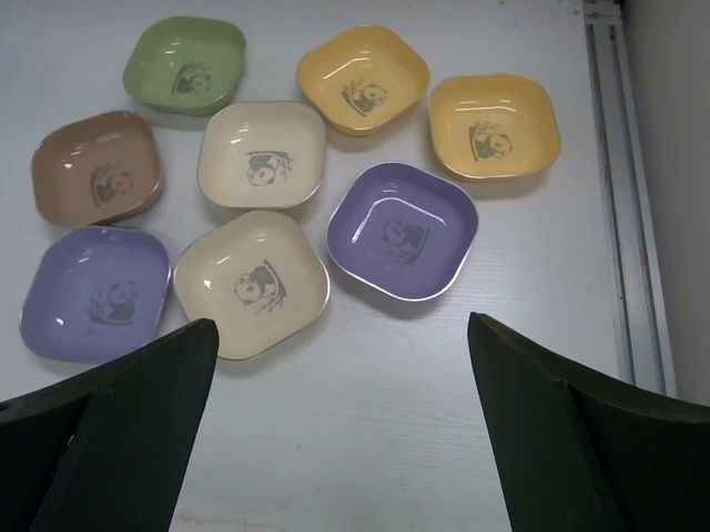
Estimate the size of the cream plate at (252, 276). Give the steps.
True size ≈ 14.4 cm
Endpoints: (189, 320), (310, 247)
Size in pixels = √((310 − 189)² + (320 − 247)²) = 141 px
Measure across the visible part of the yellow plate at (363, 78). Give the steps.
True size ≈ 12.8 cm
Endpoints: (336, 37), (392, 118)
Size in pixels = √((392 − 336)² + (118 − 37)²) = 98 px
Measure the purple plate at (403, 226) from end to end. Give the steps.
True size ≈ 14.2 cm
Endpoints: (343, 200), (463, 260)
Size in pixels = √((463 − 343)² + (260 − 200)²) = 134 px
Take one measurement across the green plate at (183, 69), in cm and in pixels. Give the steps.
True size ≈ 14.1 cm
Endpoints: (131, 57), (240, 72)
Size in pixels = √((240 − 131)² + (72 − 57)²) = 110 px
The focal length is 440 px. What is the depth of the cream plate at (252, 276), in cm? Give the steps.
Depth = focal length × true size ÷ size in pixels = 440 × 14.4 ÷ 141 = 44.9 cm
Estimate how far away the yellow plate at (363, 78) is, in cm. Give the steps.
Depth = focal length × true size ÷ size in pixels = 440 × 12.8 ÷ 98 = 57.5 cm
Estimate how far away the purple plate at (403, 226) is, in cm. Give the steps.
Depth = focal length × true size ÷ size in pixels = 440 × 14.2 ÷ 134 = 46.6 cm
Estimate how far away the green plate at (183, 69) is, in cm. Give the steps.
Depth = focal length × true size ÷ size in pixels = 440 × 14.1 ÷ 110 = 56.4 cm
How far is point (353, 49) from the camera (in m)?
0.56
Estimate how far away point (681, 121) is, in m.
0.50
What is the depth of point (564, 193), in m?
0.50
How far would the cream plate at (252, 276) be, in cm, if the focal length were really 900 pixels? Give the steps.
Depth = focal length × true size ÷ size in pixels = 900 × 14.4 ÷ 141 = 91.9 cm
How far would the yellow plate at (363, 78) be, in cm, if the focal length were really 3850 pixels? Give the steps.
Depth = focal length × true size ÷ size in pixels = 3850 × 12.8 ÷ 98 = 502.9 cm
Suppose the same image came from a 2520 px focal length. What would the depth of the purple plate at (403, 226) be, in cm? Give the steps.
Depth = focal length × true size ÷ size in pixels = 2520 × 14.2 ÷ 134 = 267.0 cm
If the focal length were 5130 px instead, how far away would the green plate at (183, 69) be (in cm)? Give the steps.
Depth = focal length × true size ÷ size in pixels = 5130 × 14.1 ÷ 110 = 657.6 cm
